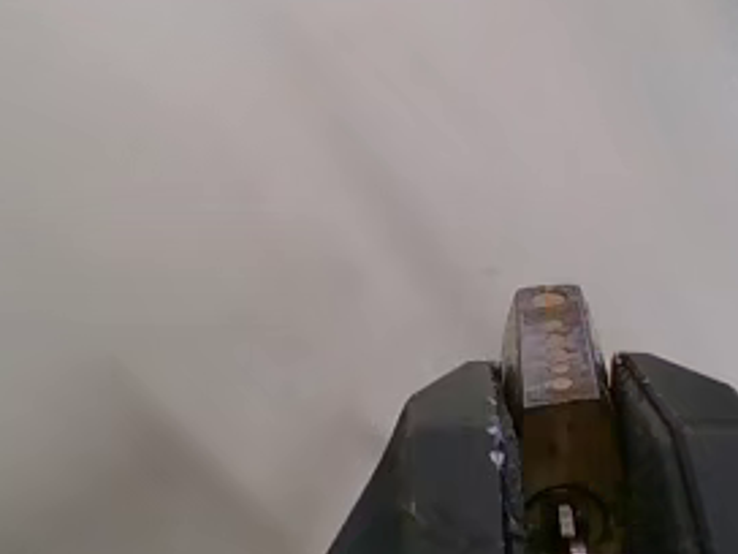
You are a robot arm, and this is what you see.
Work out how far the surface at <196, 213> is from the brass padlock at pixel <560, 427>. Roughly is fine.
About 57 mm, straight-line.
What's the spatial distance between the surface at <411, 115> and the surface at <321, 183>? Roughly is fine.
Around 39 mm, point to point.
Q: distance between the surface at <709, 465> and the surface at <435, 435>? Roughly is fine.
Estimated: 20 mm.
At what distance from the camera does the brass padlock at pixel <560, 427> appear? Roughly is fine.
It's about 92 mm away.
